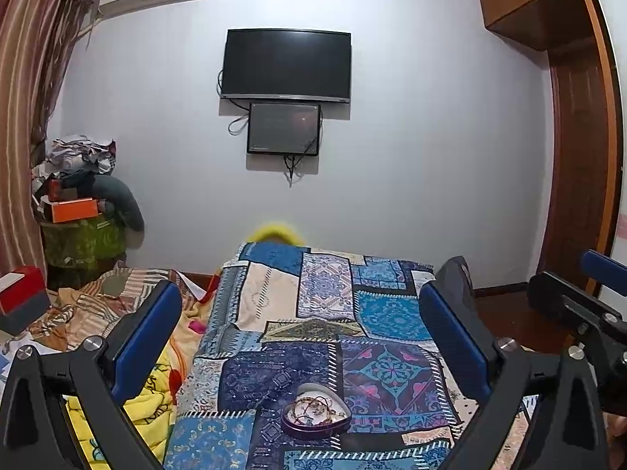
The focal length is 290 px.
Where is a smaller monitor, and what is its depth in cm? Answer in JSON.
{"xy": [280, 128], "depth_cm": 153.4}
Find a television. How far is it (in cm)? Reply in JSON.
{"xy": [267, 63], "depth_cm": 147.3}
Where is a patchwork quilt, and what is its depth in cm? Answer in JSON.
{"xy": [295, 316], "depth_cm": 74.7}
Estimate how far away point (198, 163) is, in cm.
162.5
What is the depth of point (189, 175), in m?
1.633
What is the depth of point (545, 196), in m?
1.685
